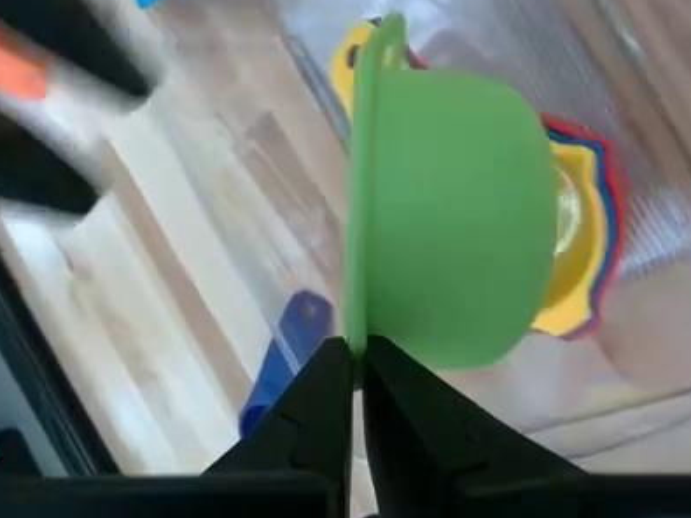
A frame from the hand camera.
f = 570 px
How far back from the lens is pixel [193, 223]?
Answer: I'd estimate 0.392 meters.
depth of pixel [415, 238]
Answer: About 0.105 meters from the camera.
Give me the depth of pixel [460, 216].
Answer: 0.106 meters.
